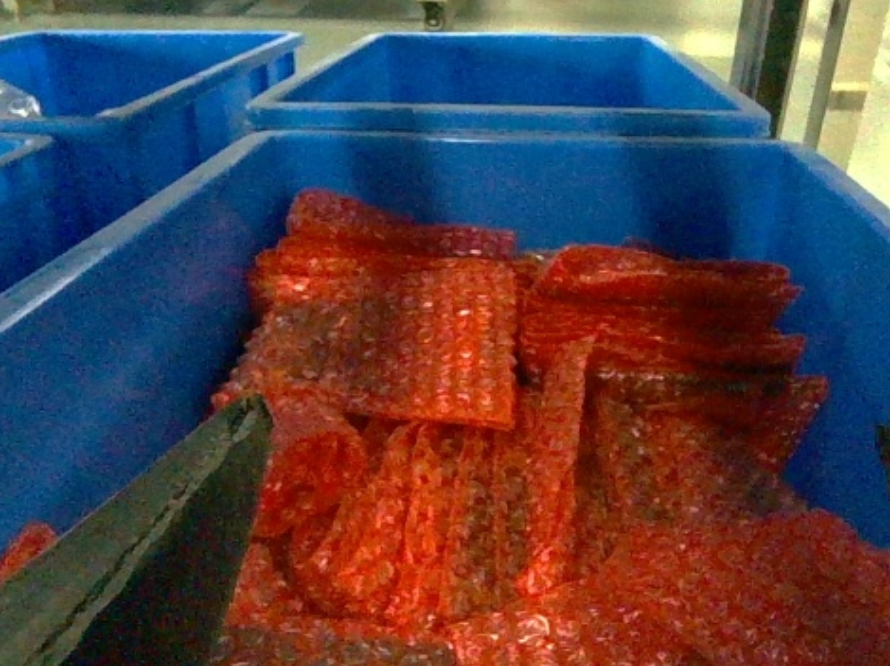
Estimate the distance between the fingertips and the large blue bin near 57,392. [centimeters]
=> 23.6 cm
